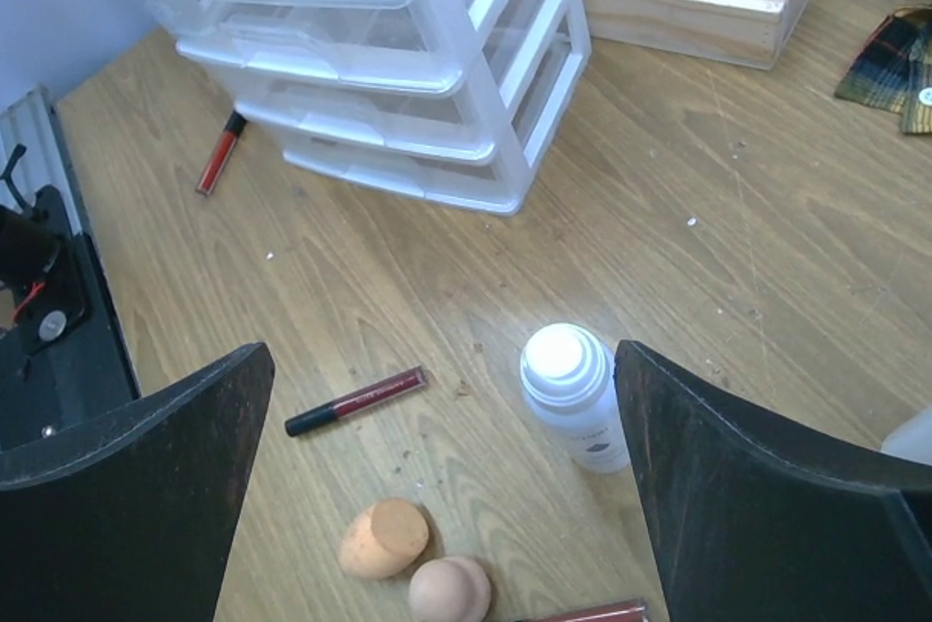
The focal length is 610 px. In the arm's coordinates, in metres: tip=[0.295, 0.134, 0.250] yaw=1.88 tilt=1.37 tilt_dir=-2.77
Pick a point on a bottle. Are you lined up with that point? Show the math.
Bottle: at (568, 366)
Spot straight below the gripper: (574, 493)
Offset right in the image ≈ 0.021 m
Offset up in the image ≈ 0.024 m
Image right, in the arm's axes = (cos(yaw), sin(yaw)) = (cos(1.88), sin(1.88)) = (-0.304, 0.953)
Image up, in the arm's axes = (-sin(yaw), cos(yaw)) = (-0.953, -0.304)
Move = offset right · image right + offset up · image up = 0.021 · (-0.304, 0.953) + 0.024 · (-0.953, -0.304) = (-0.029, 0.013) m
Target = tip + move = (0.295, 0.134) + (-0.029, 0.013) = (0.266, 0.147) m
Length of the move = √((-0.029)² + 0.013²) = 0.032 m
Lined up (within 0.02 m)? 0.032 ≥ 0.02, so no
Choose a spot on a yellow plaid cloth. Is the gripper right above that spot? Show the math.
Yellow plaid cloth: at (898, 74)
Spot straight below the gripper: (574, 493)
Offset right in the image ≈ 0.237 m
Offset up in the image ≈ 0.246 m
Image right, in the arm's axes = (cos(yaw), sin(yaw)) = (cos(1.88), sin(1.88)) = (-0.304, 0.953)
Image up, in the arm's axes = (-sin(yaw), cos(yaw)) = (-0.953, -0.304)
Move = offset right · image right + offset up · image up = 0.237 · (-0.304, 0.953) + 0.246 · (-0.953, -0.304) = (-0.306, 0.151) m
Target = tip + move = (0.295, 0.134) + (-0.306, 0.151) = (-0.011, 0.285) m
Length of the move = √((-0.306)² + 0.151²) = 0.341 m
Lined up (within 0.02 m)? 0.341 ≥ 0.02, so no
